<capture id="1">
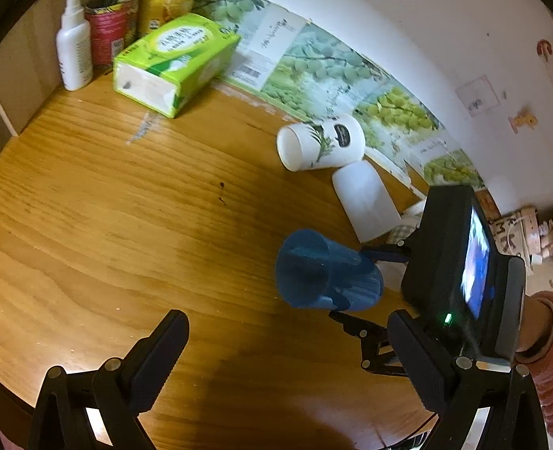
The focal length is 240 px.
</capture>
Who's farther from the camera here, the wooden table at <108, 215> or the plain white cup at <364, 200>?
plain white cup

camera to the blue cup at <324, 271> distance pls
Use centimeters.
19.7

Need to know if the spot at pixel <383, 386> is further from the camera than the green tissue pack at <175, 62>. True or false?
True.

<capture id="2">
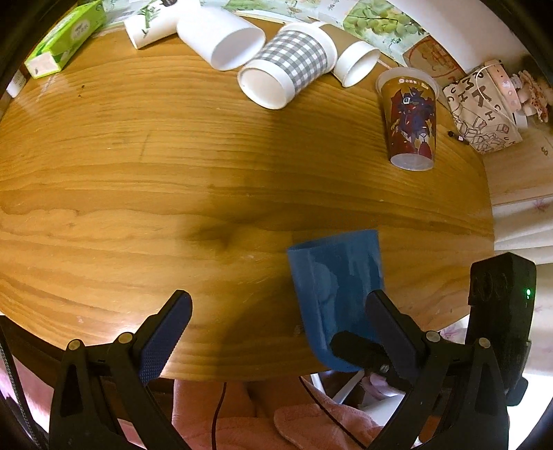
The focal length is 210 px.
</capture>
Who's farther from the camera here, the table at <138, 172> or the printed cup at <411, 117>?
printed cup

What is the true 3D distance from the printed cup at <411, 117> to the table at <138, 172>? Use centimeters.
27.0

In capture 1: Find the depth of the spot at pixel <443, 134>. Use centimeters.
35.5

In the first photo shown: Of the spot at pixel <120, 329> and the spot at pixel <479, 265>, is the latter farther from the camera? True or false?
False.

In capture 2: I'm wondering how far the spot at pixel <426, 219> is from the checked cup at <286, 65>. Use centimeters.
24.9

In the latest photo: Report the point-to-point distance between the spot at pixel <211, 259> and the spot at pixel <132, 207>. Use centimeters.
7.9

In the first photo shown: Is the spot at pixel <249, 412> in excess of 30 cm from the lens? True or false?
False.

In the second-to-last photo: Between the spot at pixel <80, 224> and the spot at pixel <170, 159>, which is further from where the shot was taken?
spot at pixel <170, 159>

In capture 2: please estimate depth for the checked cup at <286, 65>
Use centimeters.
13.1

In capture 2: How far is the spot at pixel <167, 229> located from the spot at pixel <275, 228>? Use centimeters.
8.7

